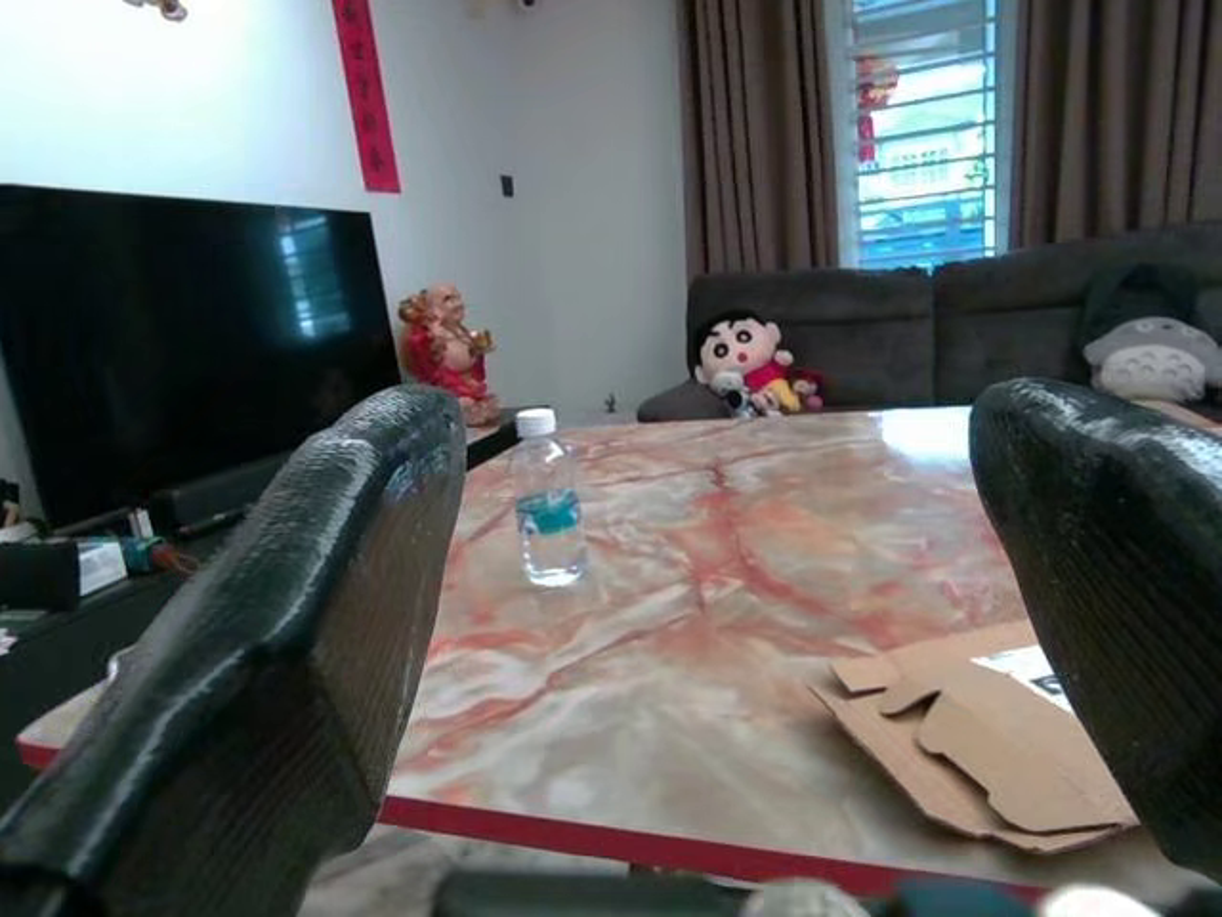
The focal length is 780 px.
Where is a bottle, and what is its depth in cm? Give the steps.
Position in the image: (545, 467)
Opposite edges: (536, 410), (557, 585)
Apparent span = √((557 − 536)² + (585 − 410)²) = 176 px
True span ≈ 13.9 cm
Depth = focal length × true span / apparent span = 780 × 13.9 / 176 = 61.6 cm
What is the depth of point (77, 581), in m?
1.163
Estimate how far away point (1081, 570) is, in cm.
7.5
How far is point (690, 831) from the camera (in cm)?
33.2
